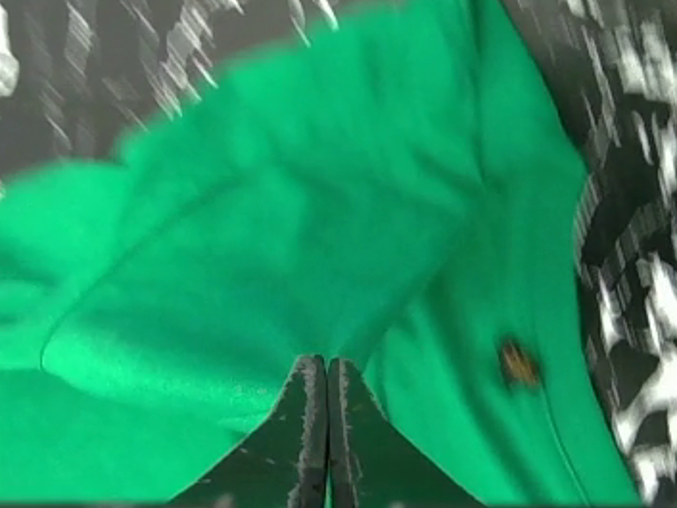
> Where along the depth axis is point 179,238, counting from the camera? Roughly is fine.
31 cm
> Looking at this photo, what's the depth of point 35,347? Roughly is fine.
35 cm
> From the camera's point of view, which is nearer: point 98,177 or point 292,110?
Point 292,110
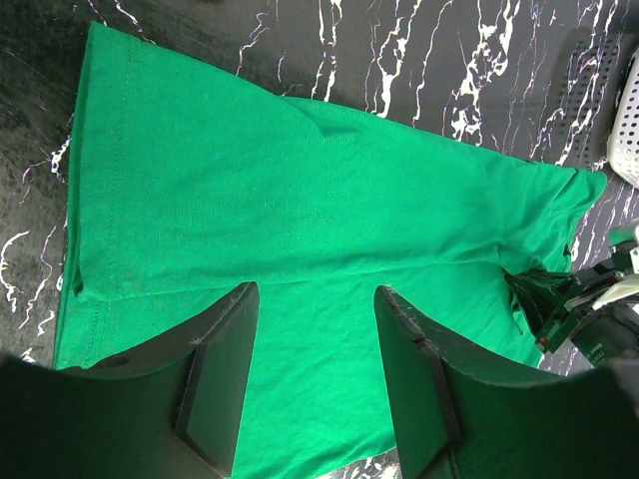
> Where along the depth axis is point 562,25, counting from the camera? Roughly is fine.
41 cm
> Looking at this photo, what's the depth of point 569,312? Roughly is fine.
35 cm
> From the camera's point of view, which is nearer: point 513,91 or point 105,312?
Point 105,312
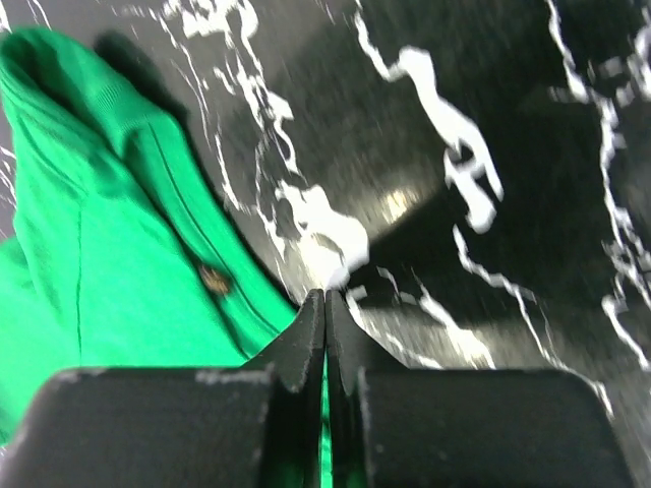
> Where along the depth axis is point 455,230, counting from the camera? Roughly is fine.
12 cm
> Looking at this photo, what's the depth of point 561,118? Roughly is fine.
10 cm
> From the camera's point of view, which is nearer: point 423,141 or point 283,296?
Point 423,141
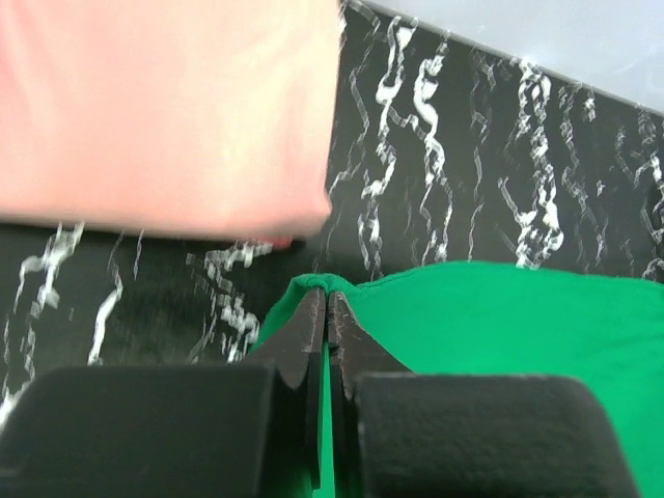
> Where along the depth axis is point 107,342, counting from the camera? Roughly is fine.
27 cm
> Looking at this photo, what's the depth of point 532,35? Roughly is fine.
42 cm
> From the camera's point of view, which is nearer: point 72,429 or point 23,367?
Point 72,429
